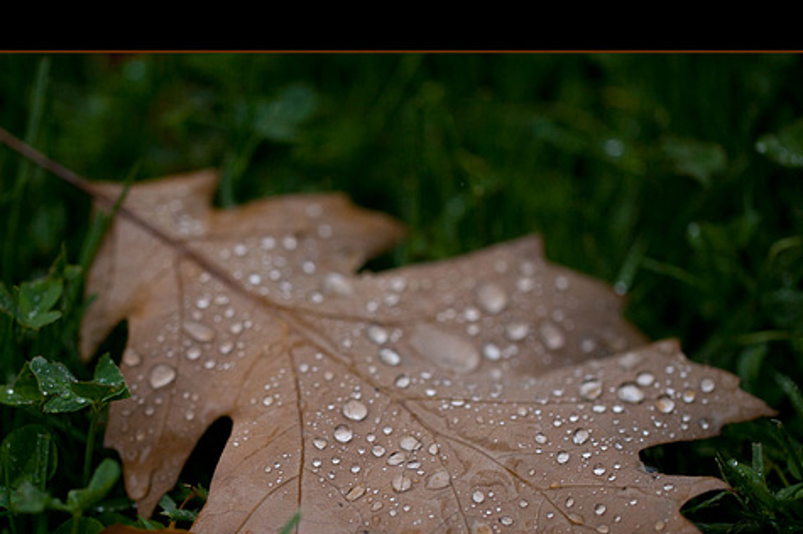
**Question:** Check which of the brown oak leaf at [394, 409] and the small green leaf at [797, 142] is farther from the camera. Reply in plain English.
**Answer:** When the brown oak leaf at [394, 409] and the small green leaf at [797, 142] are compared by camera distance, the farther is the small green leaf.

